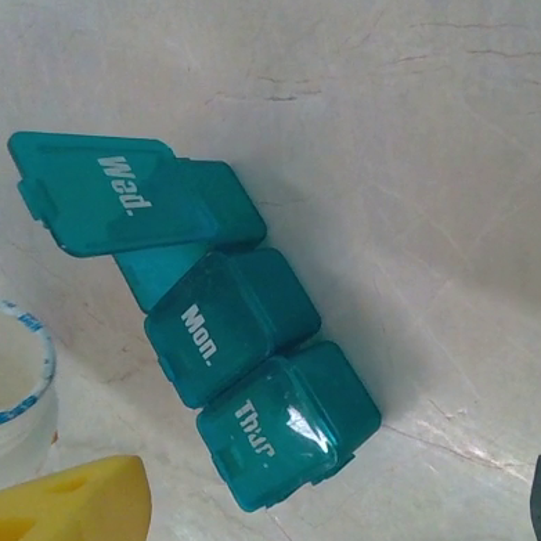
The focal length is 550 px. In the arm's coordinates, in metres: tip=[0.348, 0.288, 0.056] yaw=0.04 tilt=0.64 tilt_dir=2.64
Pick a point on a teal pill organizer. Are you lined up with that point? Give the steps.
Teal pill organizer: at (281, 432)
Where the gripper would land if lowered vertically: (437, 403)
Offset right in the picture ~ -0.028 m
Offset up in the picture ~ -0.005 m
Picture right, in the arm's axes = (cos(yaw), sin(yaw)) = (cos(0.04), sin(0.04)) = (0.999, 0.040)
Picture up, in the arm's axes = (-sin(yaw), cos(yaw)) = (-0.040, 0.999)
Move = offset right * picture right + offset up * picture up = -0.028 * (0.999, 0.040) + (-0.005) * (-0.040, 0.999) = (-0.028, -0.006) m
Target = tip + move = (0.348, 0.288) + (-0.028, -0.006) = (0.320, 0.282) m
Length of the move = sqrt((-0.028)**2 + (-0.006)**2) = 0.029 m
Lined up (within 0.02 m)? 0.029 >= 0.02, so no
